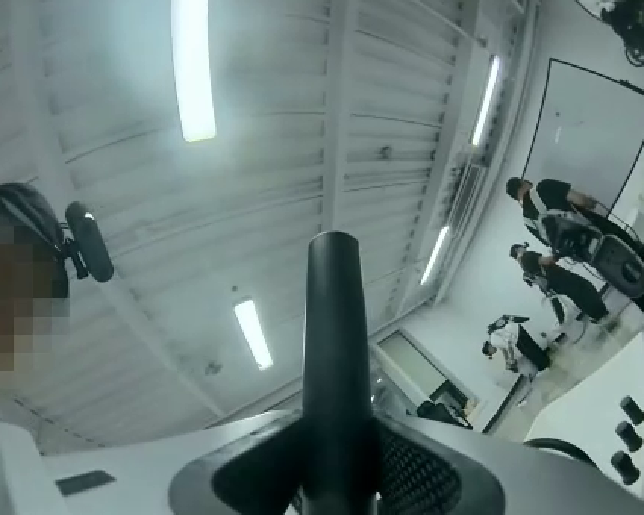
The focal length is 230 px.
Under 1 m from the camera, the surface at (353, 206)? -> no
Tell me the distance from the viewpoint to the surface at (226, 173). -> roughly 1.54 m
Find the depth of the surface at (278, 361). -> roughly 2.93 m
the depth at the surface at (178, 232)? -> roughly 1.52 m
